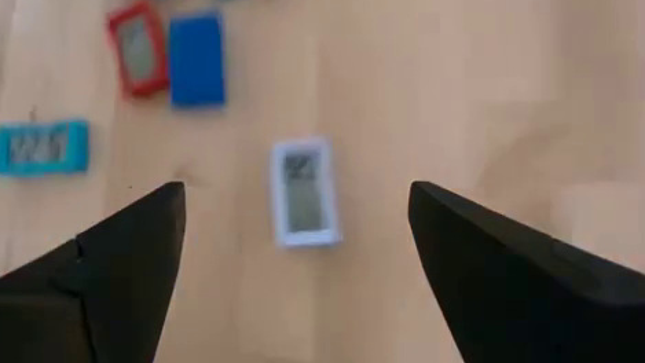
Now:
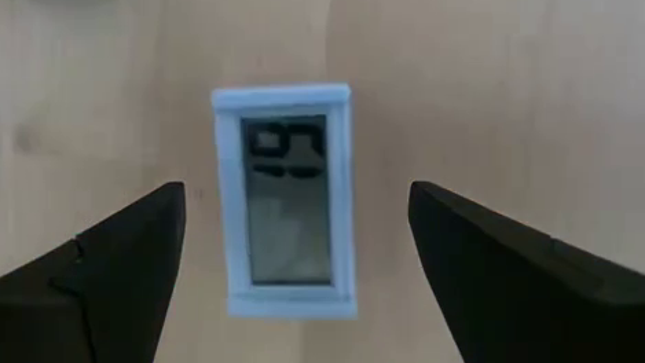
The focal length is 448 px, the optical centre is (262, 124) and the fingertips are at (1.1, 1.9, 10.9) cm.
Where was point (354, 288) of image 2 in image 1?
[335, 231]
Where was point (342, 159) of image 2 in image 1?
[325, 170]
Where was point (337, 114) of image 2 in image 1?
[323, 151]
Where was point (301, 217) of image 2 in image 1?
[308, 198]
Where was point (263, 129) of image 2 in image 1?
[292, 157]
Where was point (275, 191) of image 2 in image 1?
[297, 186]
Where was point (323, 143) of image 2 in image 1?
[316, 164]
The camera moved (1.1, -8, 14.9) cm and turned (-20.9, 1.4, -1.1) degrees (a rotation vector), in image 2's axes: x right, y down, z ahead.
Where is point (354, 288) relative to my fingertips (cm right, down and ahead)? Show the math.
Match in image 1: (335, 231)
Lens distortion: small
Corrected for the turn = (335, 231) rotated by (20.9, -1.4, 1.1) degrees = (322, 66)
Shift in y = 66 - 288 = -222 px
Pixels from centre = 66 - 124 = -58 px
Depth = (focal length × move down - pixels from centre × move ahead) / shift = (448 × (-8) - (-58) × 14.9) / (-222) = (-3584 - (-864.2)) / (-222) = -2719.8 / (-222) = 12.3 cm
Right of the camera = (x - centre x) × depth / focal length = (354 - 262) × 12.3 / 448 = 2.5 cm
Down from the camera = (y - centre y) × depth / focal length = (288 - 124) × 12.3 / 448 = 4.5 cm
From the fingertips = (right, down, depth) - fingertips = (2.5, 4.5, 12.3) - (1.1, 1.9, 10.9) = (1.4, 2.6, 1.4) cm
If I closed now, would that point be between the fingertips? no
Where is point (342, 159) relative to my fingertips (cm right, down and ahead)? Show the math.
Match in image 1: (325, 170)
Lens distortion: small
Corrected for the turn = (325, 170) rotated by (20.9, -1.4, 1.1) degrees = (316, 5)
Shift in y = 5 - 159 = -154 px
Pixels from centre = 5 - 124 = -119 px
Depth = (focal length × move down - pixels from centre × move ahead) / shift = (448 × (-8) - (-119) × 14.9) / (-154) = (-3584 - (-1773.1)) / (-154) = -1810.9 / (-154) = 11.8 cm
Right of the camera = (x - centre x) × depth / focal length = (342 - 262) × 11.8 / 448 = 2.1 cm
Down from the camera = (y - centre y) × depth / focal length = (159 - 124) × 11.8 / 448 = 0.9 cm
From the fingertips = (right, down, depth) - fingertips = (2.1, 0.9, 11.8) - (1.1, 1.9, 10.9) = (1.0, -1.0, 0.9) cm
If I closed now, would that point be between the fingertips? maybe
